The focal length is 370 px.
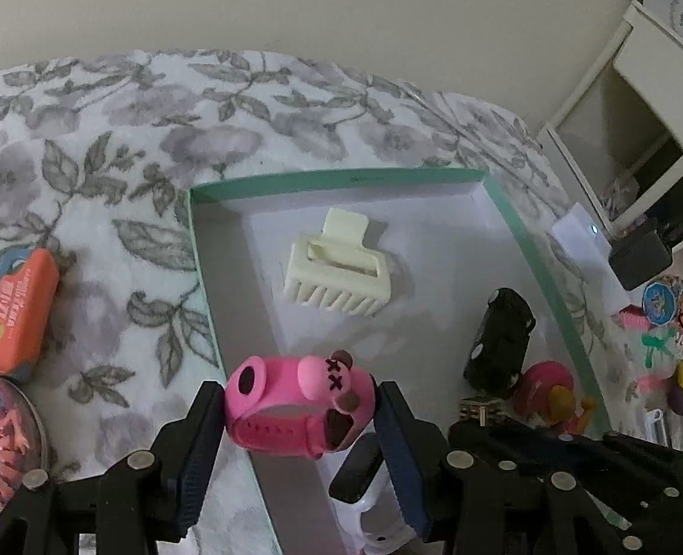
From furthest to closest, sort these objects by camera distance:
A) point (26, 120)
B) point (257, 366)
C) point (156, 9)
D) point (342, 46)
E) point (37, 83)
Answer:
point (342, 46) → point (156, 9) → point (37, 83) → point (26, 120) → point (257, 366)

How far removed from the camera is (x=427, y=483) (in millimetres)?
71

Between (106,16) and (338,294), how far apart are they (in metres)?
0.37

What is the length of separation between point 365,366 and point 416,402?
0.120ft

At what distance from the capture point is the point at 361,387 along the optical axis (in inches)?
4.19

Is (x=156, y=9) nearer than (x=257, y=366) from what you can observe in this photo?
No

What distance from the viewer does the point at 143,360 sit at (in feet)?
0.53

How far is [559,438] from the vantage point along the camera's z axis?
13.2 cm

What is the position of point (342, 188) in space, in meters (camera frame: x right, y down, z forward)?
(0.001, -0.058, 0.237)

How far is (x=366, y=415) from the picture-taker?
106 millimetres

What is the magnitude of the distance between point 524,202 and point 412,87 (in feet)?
0.59

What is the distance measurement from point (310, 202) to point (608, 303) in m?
0.32

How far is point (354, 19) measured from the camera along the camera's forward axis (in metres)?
0.33

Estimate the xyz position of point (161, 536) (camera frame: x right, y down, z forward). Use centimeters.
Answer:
(-3.7, 5.5, 5.7)

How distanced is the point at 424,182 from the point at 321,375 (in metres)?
0.21

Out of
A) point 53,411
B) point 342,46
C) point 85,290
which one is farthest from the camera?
point 342,46

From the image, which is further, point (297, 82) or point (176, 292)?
point (297, 82)

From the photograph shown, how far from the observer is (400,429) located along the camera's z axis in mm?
90

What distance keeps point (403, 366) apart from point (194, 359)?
11.5cm

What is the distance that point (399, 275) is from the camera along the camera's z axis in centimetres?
23.5

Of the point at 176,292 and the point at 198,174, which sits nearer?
the point at 176,292

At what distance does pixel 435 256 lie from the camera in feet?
0.83

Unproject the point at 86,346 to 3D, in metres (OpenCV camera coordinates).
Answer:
(-0.130, 0.034, 0.153)
